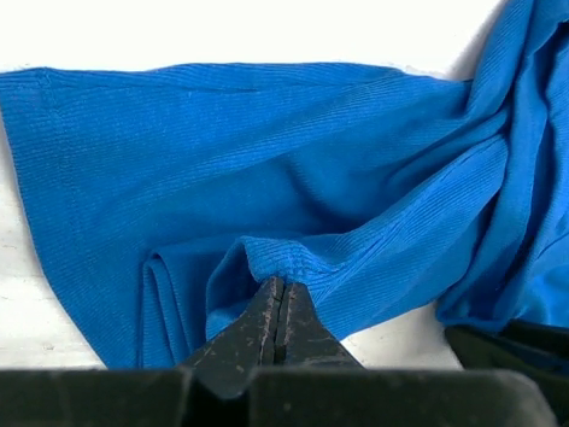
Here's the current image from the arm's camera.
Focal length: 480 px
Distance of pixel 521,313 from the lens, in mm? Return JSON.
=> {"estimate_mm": 322}
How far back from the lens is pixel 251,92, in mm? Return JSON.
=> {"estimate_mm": 196}
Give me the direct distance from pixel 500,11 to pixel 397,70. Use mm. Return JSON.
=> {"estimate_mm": 80}
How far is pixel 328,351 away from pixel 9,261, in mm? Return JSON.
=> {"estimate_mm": 139}
